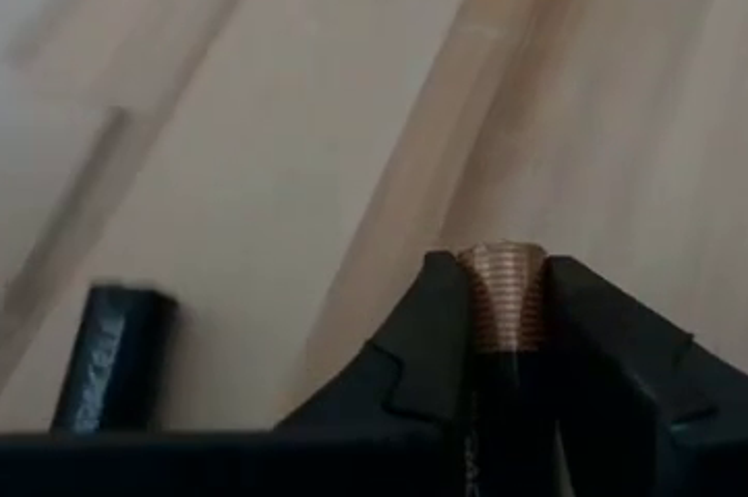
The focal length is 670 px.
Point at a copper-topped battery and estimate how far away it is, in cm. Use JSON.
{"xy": [506, 264], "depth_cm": 9.7}
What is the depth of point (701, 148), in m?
0.123
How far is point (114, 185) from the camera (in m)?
0.124
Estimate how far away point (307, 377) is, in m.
0.111
